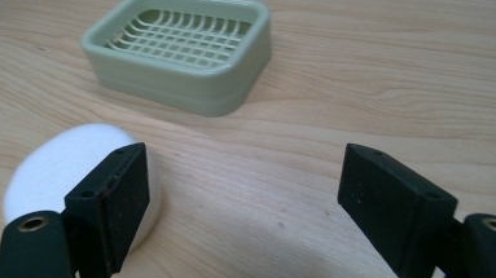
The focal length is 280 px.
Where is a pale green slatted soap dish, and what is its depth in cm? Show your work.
Location: (176, 48)
Endpoints: (84, 51), (268, 59)
Span in the image = √((268 − 84)² + (59 − 51)²) = 184 px
True span ≈ 12.6 cm
Distance from the camera = focal length × true span ÷ span in the image = 280 × 12.6 ÷ 184 = 19.2 cm
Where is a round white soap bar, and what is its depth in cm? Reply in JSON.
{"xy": [60, 163], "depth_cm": 12.7}
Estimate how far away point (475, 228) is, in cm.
5.9
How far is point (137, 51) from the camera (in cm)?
20.7
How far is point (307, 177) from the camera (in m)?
0.147
